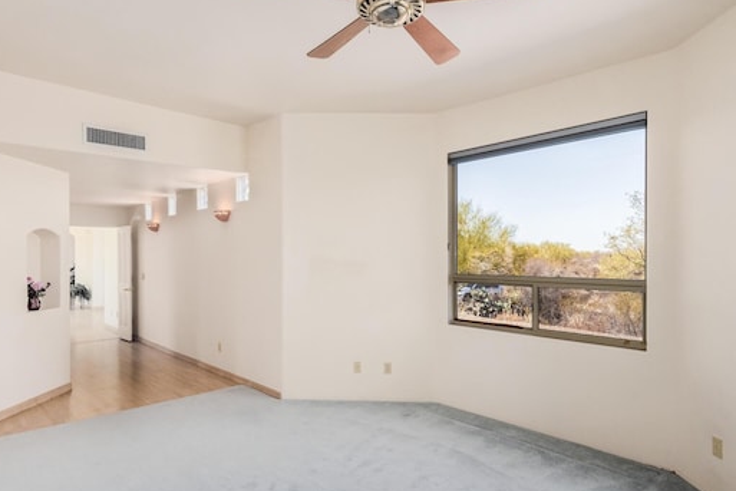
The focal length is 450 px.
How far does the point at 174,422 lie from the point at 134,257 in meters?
4.63

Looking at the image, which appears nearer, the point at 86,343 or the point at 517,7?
the point at 517,7

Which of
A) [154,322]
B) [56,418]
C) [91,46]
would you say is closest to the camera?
[91,46]

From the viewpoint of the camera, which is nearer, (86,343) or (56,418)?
(56,418)

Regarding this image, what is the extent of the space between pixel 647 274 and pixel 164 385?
15.6 feet

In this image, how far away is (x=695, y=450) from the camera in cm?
288

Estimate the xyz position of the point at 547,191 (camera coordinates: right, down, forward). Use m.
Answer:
(1.47, -0.44, 3.83)

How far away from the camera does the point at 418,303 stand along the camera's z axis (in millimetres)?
4426

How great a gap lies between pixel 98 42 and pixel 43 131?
1145mm

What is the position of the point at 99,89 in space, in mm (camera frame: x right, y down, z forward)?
(-2263, -1306, 3745)

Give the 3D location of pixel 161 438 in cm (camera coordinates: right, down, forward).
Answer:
(-163, 152, 340)

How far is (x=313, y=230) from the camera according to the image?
456cm

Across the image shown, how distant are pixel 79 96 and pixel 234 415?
306cm

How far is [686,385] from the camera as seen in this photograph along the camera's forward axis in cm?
300

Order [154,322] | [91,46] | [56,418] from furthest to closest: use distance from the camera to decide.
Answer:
[154,322]
[56,418]
[91,46]

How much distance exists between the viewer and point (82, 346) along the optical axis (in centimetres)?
689

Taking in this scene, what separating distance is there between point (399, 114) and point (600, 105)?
177 centimetres

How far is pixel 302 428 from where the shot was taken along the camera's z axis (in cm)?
368

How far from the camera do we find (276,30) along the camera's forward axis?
9.39ft

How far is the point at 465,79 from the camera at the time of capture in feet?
12.0

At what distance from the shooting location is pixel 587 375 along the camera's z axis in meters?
3.44

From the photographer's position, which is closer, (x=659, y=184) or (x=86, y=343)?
(x=659, y=184)

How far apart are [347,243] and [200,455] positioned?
91.2 inches
